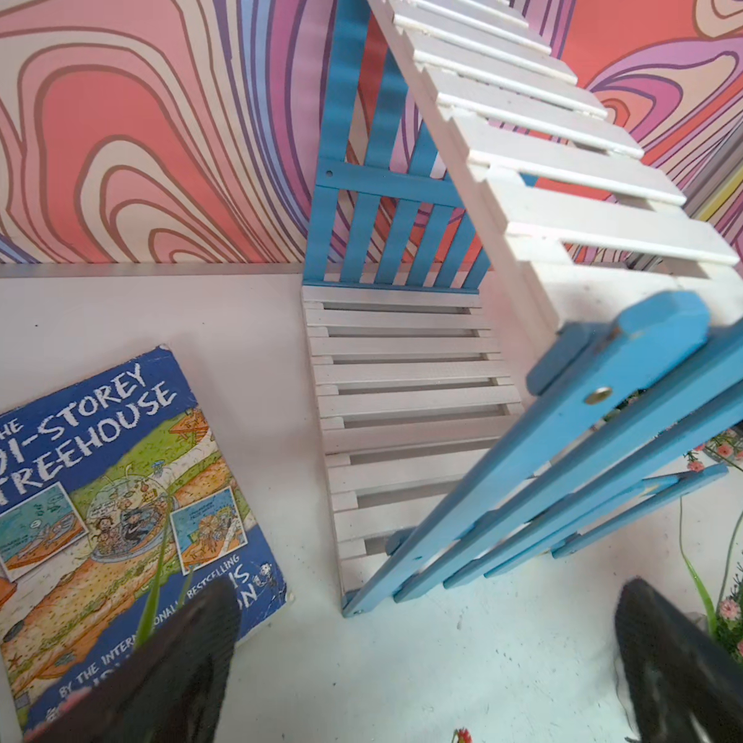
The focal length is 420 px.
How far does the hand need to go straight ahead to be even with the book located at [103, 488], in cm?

13.7 centimetres more.

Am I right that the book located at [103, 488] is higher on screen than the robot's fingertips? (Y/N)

Y.

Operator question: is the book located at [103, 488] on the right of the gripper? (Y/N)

N

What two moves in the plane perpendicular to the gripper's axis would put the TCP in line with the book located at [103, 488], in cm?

Go 19.9 centimetres to the left and 9.3 centimetres down.

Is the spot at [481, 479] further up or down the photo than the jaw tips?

The spot at [481, 479] is further up in the photo.

